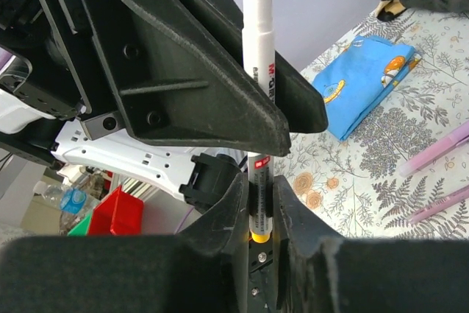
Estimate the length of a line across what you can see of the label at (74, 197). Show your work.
Physical size ≈ 6.0 cm
Edge pixels: (68, 211), (78, 190)
Size in pixels = sqrt((78 - 68)^2 + (211 - 190)^2) = 23 px
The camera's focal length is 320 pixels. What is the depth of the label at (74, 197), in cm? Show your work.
Depth = focal length * physical size / size in pixels = 320 * 6.0 / 23 = 83.5 cm
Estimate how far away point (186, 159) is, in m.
0.456
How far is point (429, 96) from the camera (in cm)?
44.8
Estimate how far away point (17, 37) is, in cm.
20.2
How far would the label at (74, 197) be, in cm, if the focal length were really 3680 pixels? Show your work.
Depth = focal length * physical size / size in pixels = 3680 * 6.0 / 23 = 960.0 cm
